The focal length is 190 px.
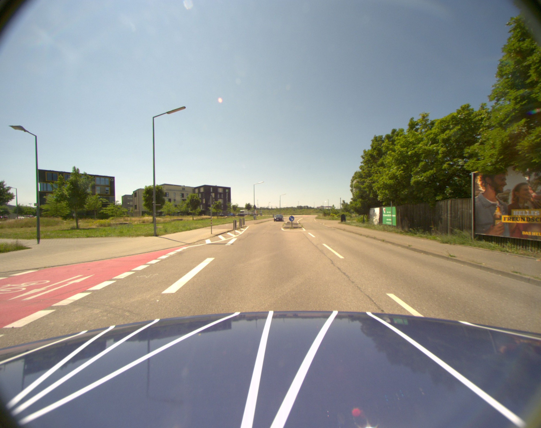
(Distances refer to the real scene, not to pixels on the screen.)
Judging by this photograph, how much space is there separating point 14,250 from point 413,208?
863 inches

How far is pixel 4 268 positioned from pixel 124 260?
346 centimetres

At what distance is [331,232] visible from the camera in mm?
15754

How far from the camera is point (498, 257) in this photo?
6121 millimetres

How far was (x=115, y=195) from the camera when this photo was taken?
71.9 m

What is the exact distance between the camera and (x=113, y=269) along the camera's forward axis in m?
6.12

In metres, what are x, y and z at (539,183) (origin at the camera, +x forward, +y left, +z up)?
(5.96, -8.41, 1.03)

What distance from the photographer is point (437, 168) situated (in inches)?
391

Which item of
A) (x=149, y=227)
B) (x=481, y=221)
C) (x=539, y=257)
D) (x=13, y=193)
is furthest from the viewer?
(x=13, y=193)

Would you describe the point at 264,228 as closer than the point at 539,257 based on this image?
No

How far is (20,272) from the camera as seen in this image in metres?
6.04

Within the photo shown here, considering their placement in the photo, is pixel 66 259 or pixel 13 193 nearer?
pixel 66 259

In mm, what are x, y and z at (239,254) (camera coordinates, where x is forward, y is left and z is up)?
(7944, 1331, -1596)

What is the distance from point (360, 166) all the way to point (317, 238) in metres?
14.2

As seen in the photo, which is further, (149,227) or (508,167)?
(149,227)

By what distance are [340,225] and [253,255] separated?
57.3 ft

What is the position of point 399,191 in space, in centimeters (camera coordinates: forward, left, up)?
(1272, -857, 165)

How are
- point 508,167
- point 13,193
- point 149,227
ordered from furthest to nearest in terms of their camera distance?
point 13,193 > point 149,227 > point 508,167

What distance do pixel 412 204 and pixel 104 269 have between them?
17649 millimetres

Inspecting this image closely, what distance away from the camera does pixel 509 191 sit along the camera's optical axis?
6771mm

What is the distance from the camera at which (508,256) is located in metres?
6.22

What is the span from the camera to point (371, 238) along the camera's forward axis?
1168cm

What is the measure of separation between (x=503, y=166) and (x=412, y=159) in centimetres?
622
